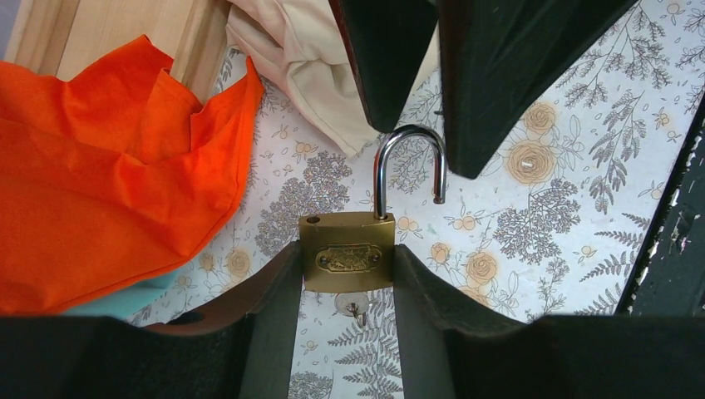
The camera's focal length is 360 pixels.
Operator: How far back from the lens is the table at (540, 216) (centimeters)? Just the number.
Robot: 32.1
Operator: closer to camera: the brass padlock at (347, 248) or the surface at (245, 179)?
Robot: brass padlock at (347, 248)
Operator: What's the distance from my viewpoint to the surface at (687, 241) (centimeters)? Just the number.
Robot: 29.4
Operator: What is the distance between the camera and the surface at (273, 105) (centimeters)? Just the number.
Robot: 38.3
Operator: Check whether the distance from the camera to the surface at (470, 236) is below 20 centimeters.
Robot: no
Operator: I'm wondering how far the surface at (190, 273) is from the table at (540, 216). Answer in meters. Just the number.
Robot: 0.366
